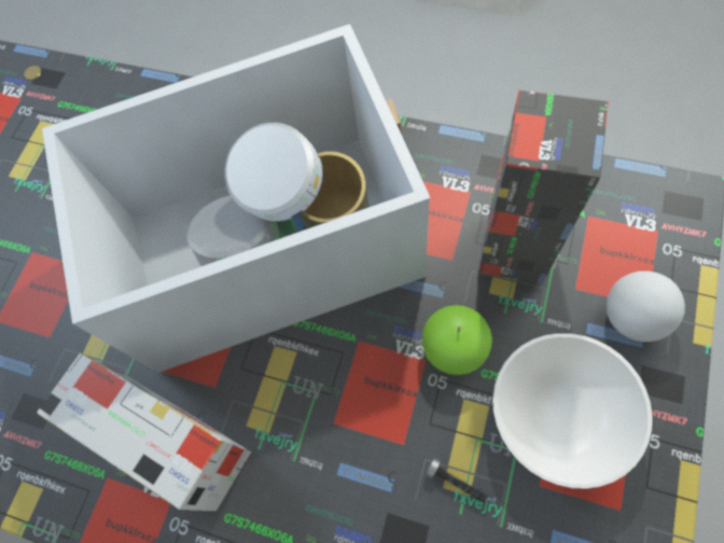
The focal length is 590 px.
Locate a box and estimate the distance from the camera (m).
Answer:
(542, 182), 0.452 m

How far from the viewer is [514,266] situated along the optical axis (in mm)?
599

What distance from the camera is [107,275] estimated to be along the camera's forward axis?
546mm

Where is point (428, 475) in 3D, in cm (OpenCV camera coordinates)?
(6.1, 18.7, 54.7)

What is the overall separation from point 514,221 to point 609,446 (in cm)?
22.4

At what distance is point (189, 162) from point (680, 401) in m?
0.548

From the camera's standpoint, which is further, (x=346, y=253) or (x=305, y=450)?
(x=305, y=450)

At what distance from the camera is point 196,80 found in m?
0.547

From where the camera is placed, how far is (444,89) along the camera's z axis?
1.853 meters

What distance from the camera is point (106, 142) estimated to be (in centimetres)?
57.0

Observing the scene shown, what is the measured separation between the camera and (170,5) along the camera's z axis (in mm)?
2089

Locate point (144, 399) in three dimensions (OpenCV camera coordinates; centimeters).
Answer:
(-18.7, 11.0, 50.9)

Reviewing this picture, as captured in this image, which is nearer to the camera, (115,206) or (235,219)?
(235,219)

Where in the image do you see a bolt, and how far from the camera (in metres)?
(456, 482), 0.543 metres

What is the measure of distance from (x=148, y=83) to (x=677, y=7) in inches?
71.02

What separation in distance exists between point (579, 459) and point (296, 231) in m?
0.366

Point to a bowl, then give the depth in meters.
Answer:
(572, 411), 0.569 meters

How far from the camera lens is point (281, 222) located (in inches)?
25.59

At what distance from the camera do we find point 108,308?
46.6 cm

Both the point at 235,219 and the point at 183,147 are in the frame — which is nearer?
the point at 235,219
